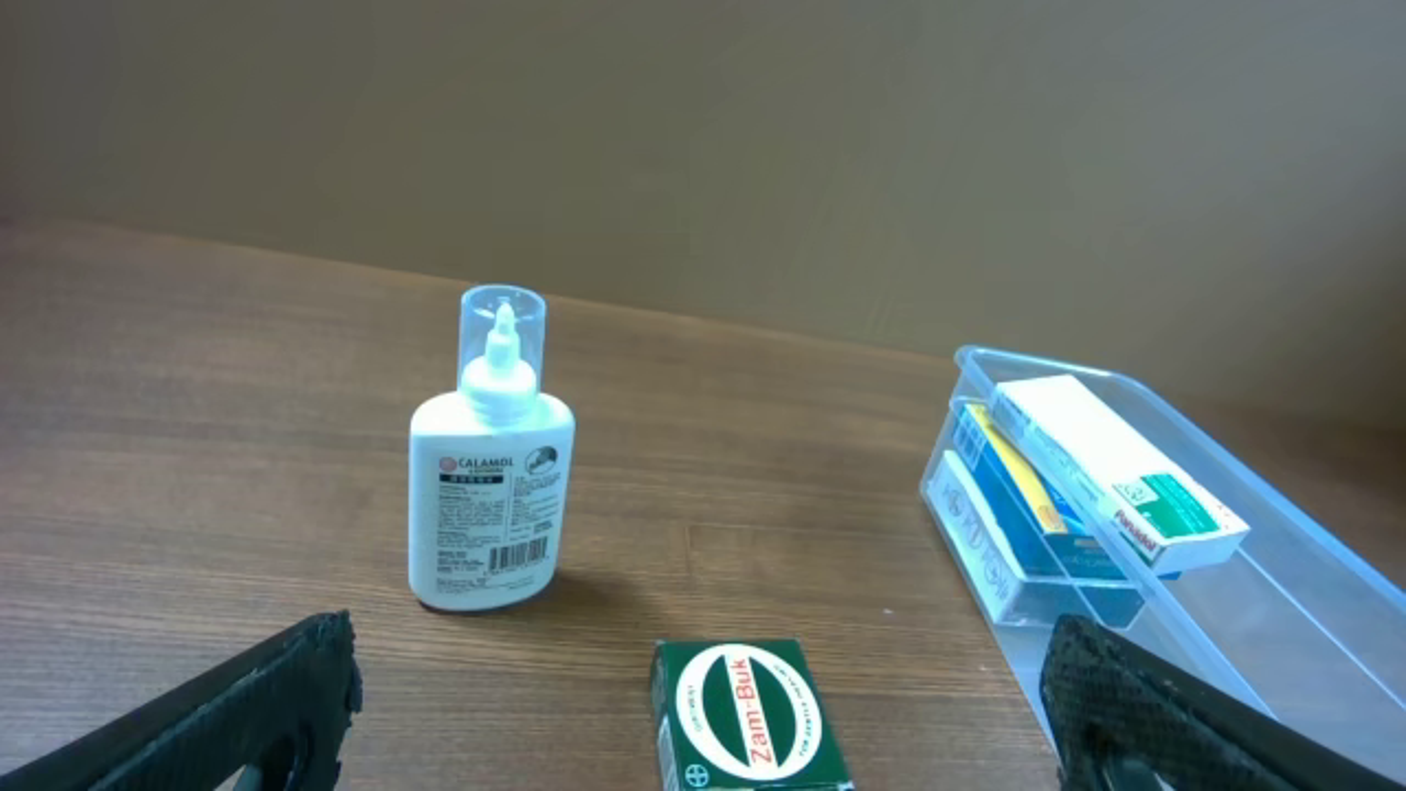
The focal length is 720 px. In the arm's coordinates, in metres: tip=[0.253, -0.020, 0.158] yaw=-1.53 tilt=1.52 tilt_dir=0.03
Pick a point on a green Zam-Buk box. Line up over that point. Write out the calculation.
Green Zam-Buk box: pixel (739, 715)
Spot straight below the gripper: below the image
Offset right in the image: about 0.047 m
Offset up in the image: about 0.104 m
Image right, in the arm's axes = (cos(yaw), sin(yaw)) = (cos(-1.53), sin(-1.53)) = (0.041, -0.999)
Image up, in the arm's axes = (-sin(yaw), cos(yaw)) = (0.999, 0.041)
Move = offset right * image right + offset up * image up = 0.047 * (0.041, -0.999) + 0.104 * (0.999, 0.041) = (0.106, -0.043) m
Goal = tip + move = (0.253, -0.020) + (0.106, -0.043) = (0.359, -0.063) m
Length of the move = sqrt(0.106^2 + (-0.043)^2) = 0.114 m
Lined up already (within 0.02 m)? 0.114 >= 0.02, so no
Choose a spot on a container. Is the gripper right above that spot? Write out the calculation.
Container: pixel (1277, 622)
Spot straight below the gripper: below the image
Offset right in the image: about 0.316 m
Offset up in the image: about 0.180 m
Image right, in the arm's axes = (cos(yaw), sin(yaw)) = (cos(-1.53), sin(-1.53)) = (0.041, -0.999)
Image up, in the arm's axes = (-sin(yaw), cos(yaw)) = (0.999, 0.041)
Move = offset right * image right + offset up * image up = 0.316 * (0.041, -0.999) + 0.180 * (0.999, 0.041) = (0.193, -0.308) m
Goal = tip + move = (0.253, -0.020) + (0.193, -0.308) = (0.446, -0.328) m
Length of the move = sqrt(0.193^2 + (-0.308)^2) = 0.363 m
Lined up (within 0.02 m)? 0.363 >= 0.02, so no
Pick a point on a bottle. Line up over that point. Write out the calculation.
Bottle: pixel (491, 429)
Spot straight below the gripper: below the image
Offset right in the image: about -0.062 m
Offset up in the image: about 0.156 m
Image right, in the arm's axes = (cos(yaw), sin(yaw)) = (cos(-1.53), sin(-1.53)) = (0.041, -0.999)
Image up, in the arm's axes = (-sin(yaw), cos(yaw)) = (0.999, 0.041)
Move = offset right * image right + offset up * image up = -0.062 * (0.041, -0.999) + 0.156 * (0.999, 0.041) = (0.153, 0.068) m
Goal = tip + move = (0.253, -0.020) + (0.153, 0.068) = (0.406, 0.048) m
Length of the move = sqrt(0.153^2 + 0.068^2) = 0.167 m
Lined up already (within 0.02 m)? 0.167 >= 0.02, so no
